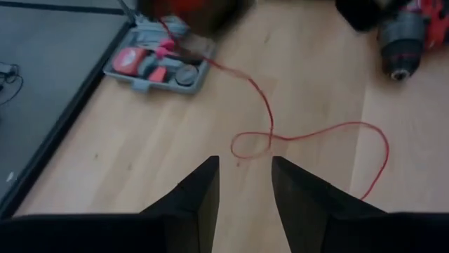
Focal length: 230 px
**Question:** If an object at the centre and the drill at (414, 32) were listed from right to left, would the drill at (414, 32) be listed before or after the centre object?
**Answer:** Before

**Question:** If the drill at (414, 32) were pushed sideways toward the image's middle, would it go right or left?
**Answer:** Left

